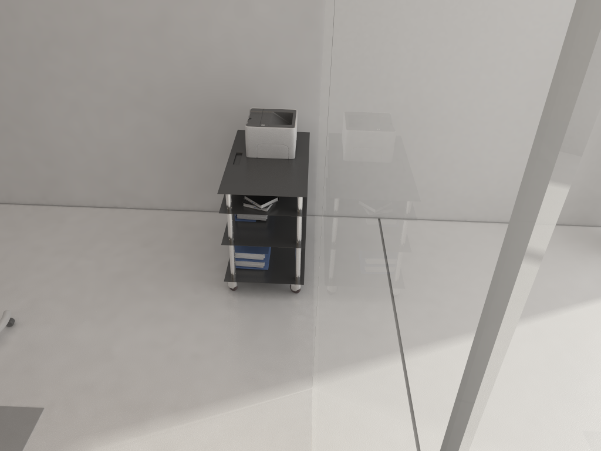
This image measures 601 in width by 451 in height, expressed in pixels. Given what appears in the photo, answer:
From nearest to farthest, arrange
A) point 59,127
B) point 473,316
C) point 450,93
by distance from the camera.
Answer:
point 473,316, point 450,93, point 59,127

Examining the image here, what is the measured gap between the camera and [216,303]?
3.69m

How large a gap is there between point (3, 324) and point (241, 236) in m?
1.61

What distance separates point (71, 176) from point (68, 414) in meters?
2.29

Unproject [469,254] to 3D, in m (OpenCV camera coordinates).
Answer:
(0.07, 0.01, 0.23)

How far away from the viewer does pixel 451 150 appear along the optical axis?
0.87 feet

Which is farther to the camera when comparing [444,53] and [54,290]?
[54,290]

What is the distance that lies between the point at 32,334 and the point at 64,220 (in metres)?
1.36

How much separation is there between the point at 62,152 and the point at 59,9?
117 centimetres

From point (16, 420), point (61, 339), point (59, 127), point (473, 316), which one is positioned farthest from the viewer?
point (59, 127)

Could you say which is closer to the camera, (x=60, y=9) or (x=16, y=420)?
(x=16, y=420)

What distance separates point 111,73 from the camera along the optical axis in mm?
3987

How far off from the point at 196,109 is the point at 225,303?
5.13 feet

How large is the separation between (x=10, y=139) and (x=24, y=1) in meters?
1.16

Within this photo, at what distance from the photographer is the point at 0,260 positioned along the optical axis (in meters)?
4.02

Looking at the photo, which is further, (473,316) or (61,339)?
(61,339)

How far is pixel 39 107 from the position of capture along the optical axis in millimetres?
4164

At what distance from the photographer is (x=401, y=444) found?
361 millimetres

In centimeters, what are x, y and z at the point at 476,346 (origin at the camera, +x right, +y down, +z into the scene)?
(7, 5, 22)

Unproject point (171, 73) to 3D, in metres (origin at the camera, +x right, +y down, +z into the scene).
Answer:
(-0.99, -1.16, 3.98)

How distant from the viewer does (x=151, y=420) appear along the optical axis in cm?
289

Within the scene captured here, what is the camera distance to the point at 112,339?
11.1ft

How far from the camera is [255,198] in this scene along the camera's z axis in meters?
3.39
